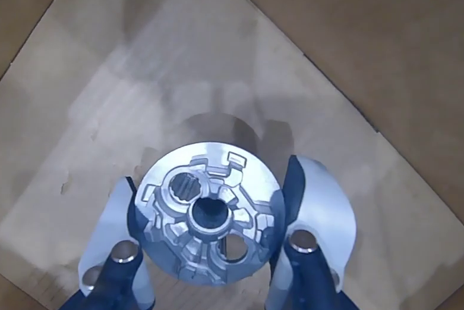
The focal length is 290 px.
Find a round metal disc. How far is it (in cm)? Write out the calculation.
Location: (208, 213)
Opposite edges: (157, 161), (262, 266)
Apparent size = √((262 − 157)² + (266 − 161)²) = 148 px
Real size ≈ 5.3 cm
Distance = focal length × real size ÷ apparent size = 290 × 5.3 ÷ 148 = 10.4 cm
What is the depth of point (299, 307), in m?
0.075
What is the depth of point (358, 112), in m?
0.157
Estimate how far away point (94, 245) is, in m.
0.092
